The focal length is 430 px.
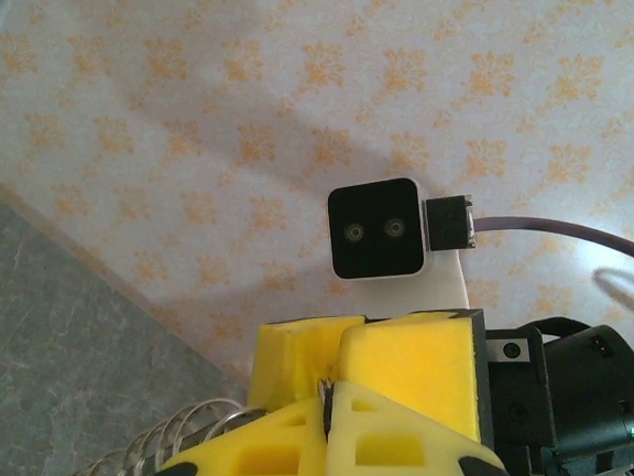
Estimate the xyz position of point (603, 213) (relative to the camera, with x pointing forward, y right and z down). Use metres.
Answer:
(0.523, 0.352, -0.030)

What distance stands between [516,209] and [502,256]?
0.065 meters

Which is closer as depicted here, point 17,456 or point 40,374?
point 17,456

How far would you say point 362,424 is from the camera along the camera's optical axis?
0.073 m

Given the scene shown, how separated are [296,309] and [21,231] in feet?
1.229

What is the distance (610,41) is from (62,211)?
712 millimetres

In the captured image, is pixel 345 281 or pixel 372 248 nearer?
pixel 372 248

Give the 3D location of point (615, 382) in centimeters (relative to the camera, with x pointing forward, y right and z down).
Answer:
(19.5, 13.8, 6.7)

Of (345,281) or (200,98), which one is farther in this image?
(345,281)

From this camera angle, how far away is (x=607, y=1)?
1.438 ft

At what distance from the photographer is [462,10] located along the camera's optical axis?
460 millimetres

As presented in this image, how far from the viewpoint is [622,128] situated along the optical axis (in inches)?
19.01

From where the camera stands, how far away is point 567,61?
18.27 inches

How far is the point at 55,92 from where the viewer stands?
0.550 m

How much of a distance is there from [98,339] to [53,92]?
31.7 centimetres

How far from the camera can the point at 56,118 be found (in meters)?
0.564

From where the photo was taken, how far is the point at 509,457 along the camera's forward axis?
0.143 meters
